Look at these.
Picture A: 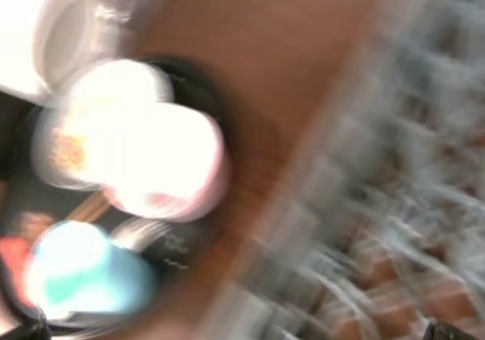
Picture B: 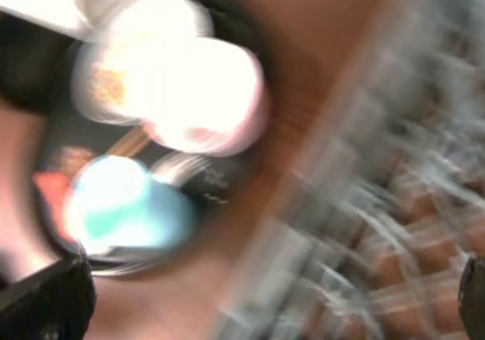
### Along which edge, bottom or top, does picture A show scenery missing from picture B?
top

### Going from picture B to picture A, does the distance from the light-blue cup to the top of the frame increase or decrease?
increase

